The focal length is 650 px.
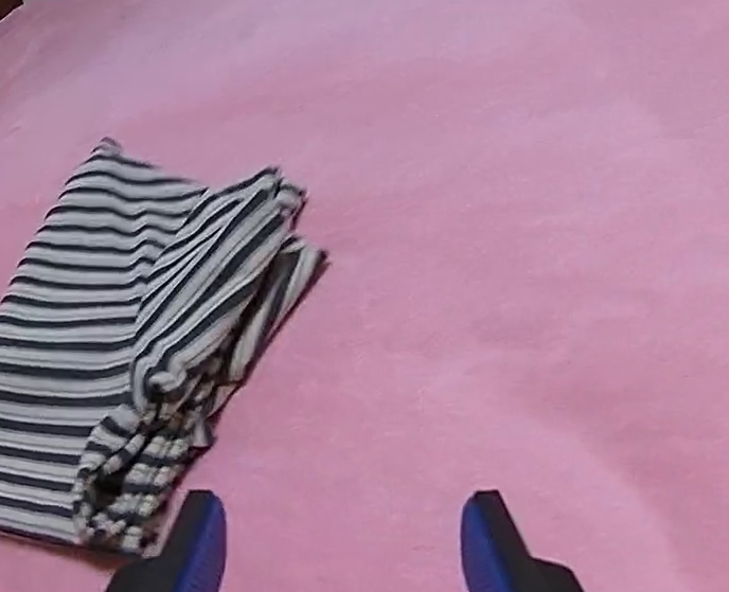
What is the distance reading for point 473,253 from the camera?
42.2 centimetres

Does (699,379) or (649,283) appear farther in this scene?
(649,283)

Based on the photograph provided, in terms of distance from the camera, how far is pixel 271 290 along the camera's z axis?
0.41 metres

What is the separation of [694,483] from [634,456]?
0.110 ft

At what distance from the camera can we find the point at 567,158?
0.48 m

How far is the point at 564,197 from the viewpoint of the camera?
44.5 centimetres

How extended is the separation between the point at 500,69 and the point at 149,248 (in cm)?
39.7

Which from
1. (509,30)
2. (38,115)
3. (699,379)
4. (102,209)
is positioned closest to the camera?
(699,379)

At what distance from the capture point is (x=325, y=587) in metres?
0.28

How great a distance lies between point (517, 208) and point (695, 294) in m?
0.15

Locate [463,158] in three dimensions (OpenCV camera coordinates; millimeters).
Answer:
(80, -112, 513)

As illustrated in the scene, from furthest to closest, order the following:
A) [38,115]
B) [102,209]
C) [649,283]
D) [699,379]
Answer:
[38,115]
[102,209]
[649,283]
[699,379]

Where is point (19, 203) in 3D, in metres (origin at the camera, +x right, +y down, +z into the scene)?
(-0.415, -0.117, 0.699)

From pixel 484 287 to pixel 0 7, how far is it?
179.2 centimetres

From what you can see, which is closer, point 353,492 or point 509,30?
point 353,492

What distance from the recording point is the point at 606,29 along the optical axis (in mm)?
642

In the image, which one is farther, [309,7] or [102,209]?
[309,7]

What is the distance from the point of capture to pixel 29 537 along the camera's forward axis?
0.35m

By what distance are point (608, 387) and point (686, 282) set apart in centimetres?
9.2

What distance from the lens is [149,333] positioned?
1.217 feet

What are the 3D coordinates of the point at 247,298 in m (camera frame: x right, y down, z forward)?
(-0.071, 0.001, 0.390)

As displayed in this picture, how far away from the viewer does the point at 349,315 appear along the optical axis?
404 millimetres
